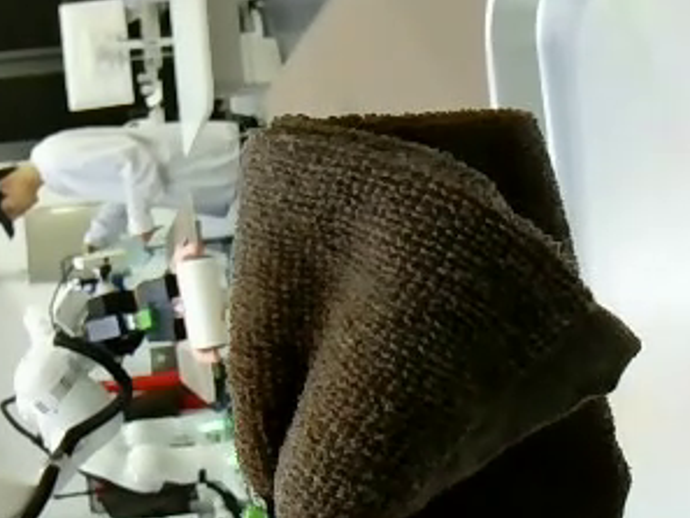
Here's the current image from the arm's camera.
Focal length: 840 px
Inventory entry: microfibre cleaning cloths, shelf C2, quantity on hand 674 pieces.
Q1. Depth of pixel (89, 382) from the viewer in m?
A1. 1.191

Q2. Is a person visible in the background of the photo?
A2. Yes, a person is visible in the background.

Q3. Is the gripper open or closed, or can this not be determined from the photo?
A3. Cannot be determined; no jaws are clearly visible.

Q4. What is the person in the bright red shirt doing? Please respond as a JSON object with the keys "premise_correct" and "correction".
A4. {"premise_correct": false, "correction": "The person's upper garment is white or pale, not bright red."}

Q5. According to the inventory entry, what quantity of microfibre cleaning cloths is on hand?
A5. The inventory entry records 674 pieces on hand.

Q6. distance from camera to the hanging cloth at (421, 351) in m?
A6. 0.123

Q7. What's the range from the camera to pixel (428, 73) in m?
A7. 0.633

